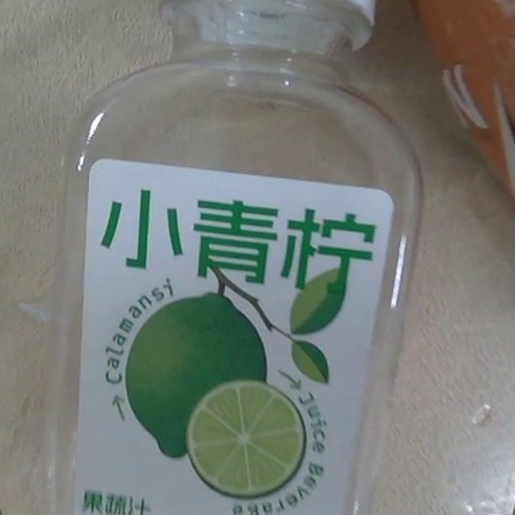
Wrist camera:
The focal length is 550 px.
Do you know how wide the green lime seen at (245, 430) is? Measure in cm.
2.2cm
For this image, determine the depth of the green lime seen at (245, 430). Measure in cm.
10.1cm
